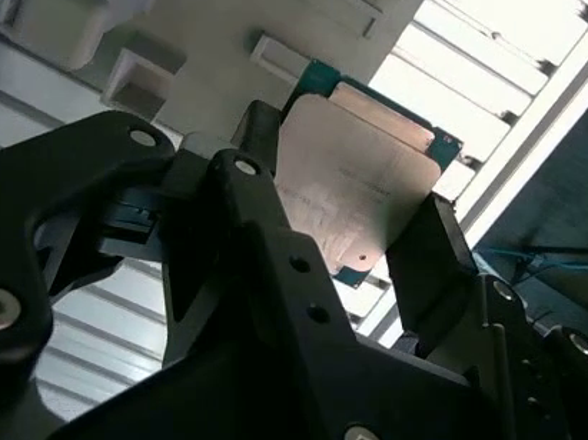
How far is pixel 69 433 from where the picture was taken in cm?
5.9

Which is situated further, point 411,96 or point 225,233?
point 411,96

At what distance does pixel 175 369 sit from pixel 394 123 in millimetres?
86

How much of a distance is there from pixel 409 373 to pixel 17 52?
1.203 ft

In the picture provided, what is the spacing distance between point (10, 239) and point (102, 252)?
0.102ft

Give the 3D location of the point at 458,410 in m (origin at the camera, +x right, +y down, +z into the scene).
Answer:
(0.024, 0.028, 0.083)

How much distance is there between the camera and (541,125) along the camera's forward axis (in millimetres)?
383

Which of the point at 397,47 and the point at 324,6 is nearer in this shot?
the point at 324,6

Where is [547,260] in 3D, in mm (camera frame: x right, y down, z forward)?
(607, 97, 1339)

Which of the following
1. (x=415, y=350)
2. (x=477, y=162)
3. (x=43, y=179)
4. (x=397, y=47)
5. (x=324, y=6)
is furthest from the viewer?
(x=477, y=162)

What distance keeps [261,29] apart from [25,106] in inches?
6.71

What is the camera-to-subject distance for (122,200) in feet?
0.330

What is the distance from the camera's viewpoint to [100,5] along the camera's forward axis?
218 mm

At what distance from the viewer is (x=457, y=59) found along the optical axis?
36.4 centimetres

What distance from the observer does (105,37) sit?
0.354 m

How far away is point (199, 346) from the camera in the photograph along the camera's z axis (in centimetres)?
9.1

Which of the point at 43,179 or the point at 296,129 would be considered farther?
the point at 296,129

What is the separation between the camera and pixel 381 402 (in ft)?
0.226

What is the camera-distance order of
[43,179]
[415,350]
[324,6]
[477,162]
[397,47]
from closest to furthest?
[43,179] → [415,350] → [324,6] → [397,47] → [477,162]

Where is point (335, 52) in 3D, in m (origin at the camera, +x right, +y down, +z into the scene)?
(0.026, -0.105, 0.349)

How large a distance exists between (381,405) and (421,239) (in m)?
0.078

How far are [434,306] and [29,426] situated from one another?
90 millimetres

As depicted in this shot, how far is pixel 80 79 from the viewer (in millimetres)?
370
